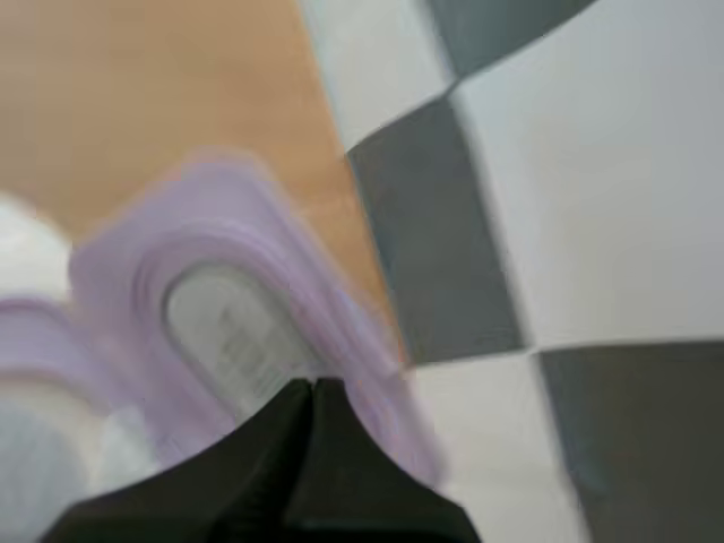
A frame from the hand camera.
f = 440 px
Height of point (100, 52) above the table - 0.000 m
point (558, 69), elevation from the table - 0.128 m
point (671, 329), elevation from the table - 0.146 m
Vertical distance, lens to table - 0.202 m
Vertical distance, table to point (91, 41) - 0.000 m
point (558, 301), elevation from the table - 0.098 m
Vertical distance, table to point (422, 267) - 0.022 m
